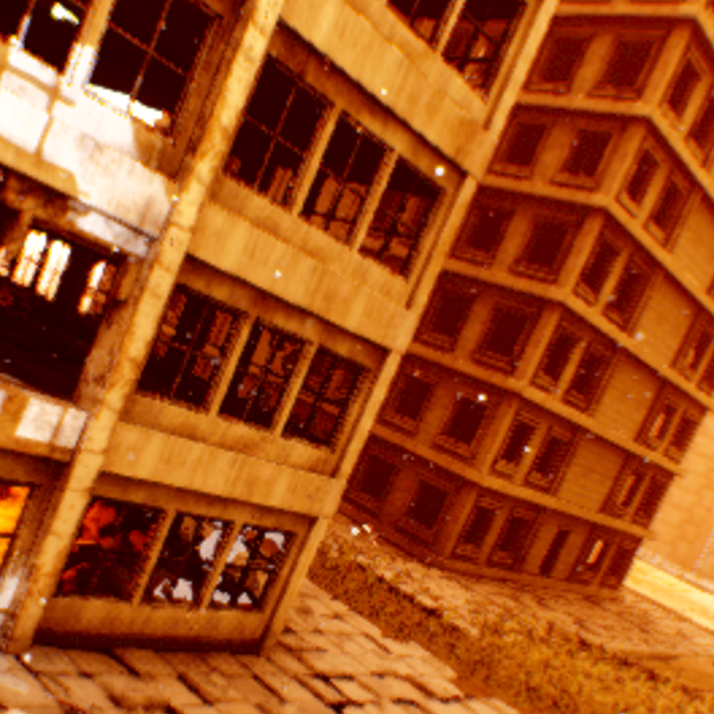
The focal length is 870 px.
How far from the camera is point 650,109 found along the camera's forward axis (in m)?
28.3

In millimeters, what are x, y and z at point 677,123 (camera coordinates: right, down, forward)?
(10056, -7223, 30259)

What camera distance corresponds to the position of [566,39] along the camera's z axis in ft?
103

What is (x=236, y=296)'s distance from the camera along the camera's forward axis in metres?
11.9

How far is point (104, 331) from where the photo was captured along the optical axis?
35.6 ft

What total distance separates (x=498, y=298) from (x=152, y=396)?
20.2 m

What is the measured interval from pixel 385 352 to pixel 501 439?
15125mm

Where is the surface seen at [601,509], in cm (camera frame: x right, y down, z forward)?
(975, 641, 3585)

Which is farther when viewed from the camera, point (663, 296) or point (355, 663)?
point (663, 296)

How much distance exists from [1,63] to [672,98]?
29.8 meters

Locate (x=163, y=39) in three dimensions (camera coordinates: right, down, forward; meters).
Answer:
(-3.30, -5.19, 14.92)

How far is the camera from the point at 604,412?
110 ft

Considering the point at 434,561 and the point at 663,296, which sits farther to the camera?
the point at 663,296

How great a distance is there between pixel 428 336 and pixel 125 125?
860 inches

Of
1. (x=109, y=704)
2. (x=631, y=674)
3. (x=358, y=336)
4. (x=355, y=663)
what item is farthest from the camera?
(x=631, y=674)

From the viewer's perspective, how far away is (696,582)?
51734mm

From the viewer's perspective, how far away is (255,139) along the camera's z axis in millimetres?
17705

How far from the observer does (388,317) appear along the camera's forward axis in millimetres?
14084

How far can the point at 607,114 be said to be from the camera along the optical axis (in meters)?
29.3

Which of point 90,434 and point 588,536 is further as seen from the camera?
point 588,536

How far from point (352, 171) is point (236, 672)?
8938 millimetres

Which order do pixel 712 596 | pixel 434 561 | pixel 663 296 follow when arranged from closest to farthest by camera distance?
pixel 434 561
pixel 663 296
pixel 712 596

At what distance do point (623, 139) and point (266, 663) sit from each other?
69.6ft
